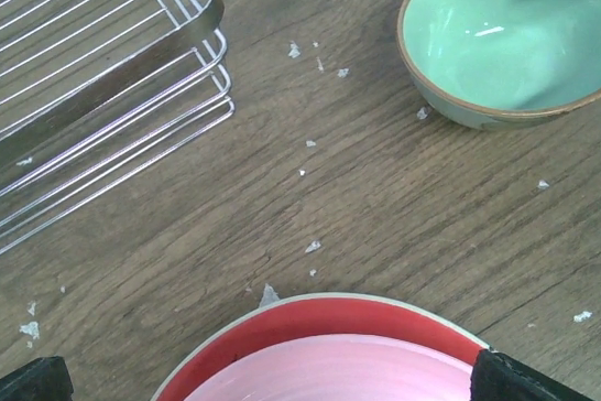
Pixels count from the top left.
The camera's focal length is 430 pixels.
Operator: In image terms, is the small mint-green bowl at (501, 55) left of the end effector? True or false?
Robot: false
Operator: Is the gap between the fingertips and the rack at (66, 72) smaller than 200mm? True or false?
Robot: false
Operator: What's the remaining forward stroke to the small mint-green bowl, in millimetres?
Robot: Something like 219mm.
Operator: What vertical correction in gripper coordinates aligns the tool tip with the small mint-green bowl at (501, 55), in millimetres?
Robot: It's 54mm up in the gripper's frame.
